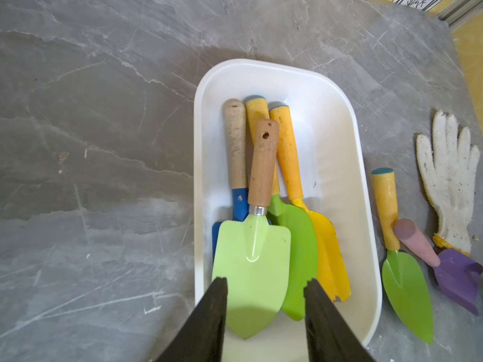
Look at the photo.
To point the jaws dead-on at the white storage box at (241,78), how much should they move horizontally and vertically in the gripper's frame (centimetres)? Positive means left and up.
Answer: (1.9, 7.8)
Is the gripper more to the left than the yellow shovel at (331,273) is?
Answer: yes
The wooden handle at (267,127): offset from the fingertips, in the hand frame (centimetres)? Positive means left and up and forward.
Answer: (-0.6, 3.9, 13.0)
how far forward must the claw go to be level with the yellow shovel at (331,273)
Measure in centimetres.
Answer: 7.8
How far forward, along the gripper's axis, is the white storage box from the tips of the jaws (centimetres)?
Answer: 15.2
